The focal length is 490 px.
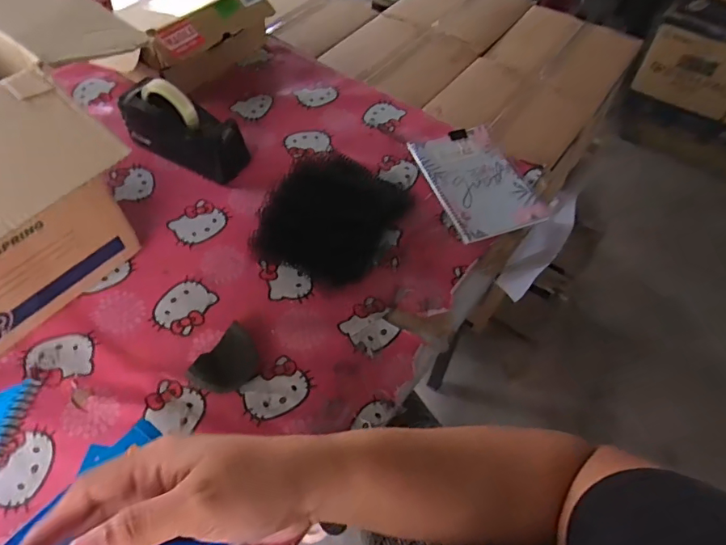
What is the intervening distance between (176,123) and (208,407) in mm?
453

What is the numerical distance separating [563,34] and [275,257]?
0.888 meters

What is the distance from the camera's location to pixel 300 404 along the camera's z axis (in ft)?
1.988

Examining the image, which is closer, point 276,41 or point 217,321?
point 217,321

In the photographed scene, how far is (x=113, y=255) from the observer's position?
0.681 meters

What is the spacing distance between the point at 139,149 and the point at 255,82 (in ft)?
0.904

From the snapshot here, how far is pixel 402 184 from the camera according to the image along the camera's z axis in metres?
0.816

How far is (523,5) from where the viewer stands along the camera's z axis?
118.3cm

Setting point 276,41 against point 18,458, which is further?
point 276,41

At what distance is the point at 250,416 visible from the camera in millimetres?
596

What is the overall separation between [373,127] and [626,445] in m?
1.027

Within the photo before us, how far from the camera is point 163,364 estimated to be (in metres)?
0.628

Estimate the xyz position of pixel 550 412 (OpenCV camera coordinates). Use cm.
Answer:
(53.8, 40.3, 142.1)

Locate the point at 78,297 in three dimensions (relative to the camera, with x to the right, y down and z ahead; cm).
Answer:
(-39.1, 3.4, 67.8)

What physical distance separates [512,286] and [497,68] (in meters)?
0.468

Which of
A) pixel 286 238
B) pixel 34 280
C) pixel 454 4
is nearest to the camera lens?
pixel 34 280

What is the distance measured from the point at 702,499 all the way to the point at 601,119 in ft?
3.524

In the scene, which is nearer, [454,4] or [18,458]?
[18,458]

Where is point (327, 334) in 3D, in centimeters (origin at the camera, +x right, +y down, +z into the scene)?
(-4.7, 8.3, 66.0)

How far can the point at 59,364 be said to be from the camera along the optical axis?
62.5 centimetres

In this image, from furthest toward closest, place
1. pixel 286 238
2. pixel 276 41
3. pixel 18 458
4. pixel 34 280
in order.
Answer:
pixel 276 41 > pixel 286 238 > pixel 34 280 > pixel 18 458

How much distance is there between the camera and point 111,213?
0.647m

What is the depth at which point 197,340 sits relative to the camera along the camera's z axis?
0.651 m
